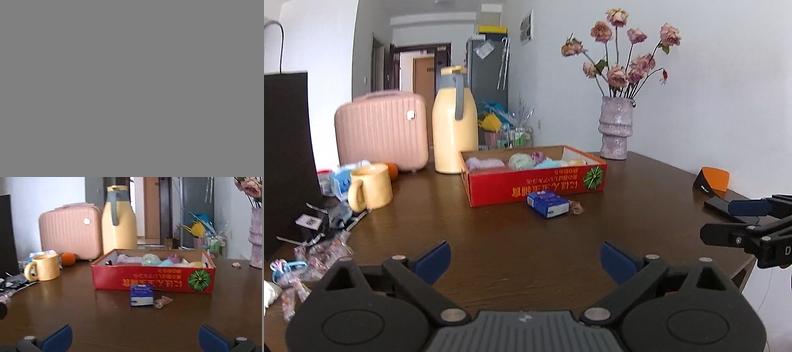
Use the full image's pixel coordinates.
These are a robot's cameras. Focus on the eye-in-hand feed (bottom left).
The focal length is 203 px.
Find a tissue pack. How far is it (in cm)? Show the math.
Pixel: (141, 295)
Edge pixels: (130, 295), (153, 294)
Span in the image = √((153 − 130)² + (295 − 294)²) = 23 px
True span ≈ 5.3 cm
Depth = focal length × true span ÷ span in the image = 203 × 5.3 ÷ 23 = 46.8 cm
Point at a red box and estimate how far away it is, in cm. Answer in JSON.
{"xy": [152, 280], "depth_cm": 52.1}
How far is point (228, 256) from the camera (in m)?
2.094
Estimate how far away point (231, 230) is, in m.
1.992
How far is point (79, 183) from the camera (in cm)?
281.3
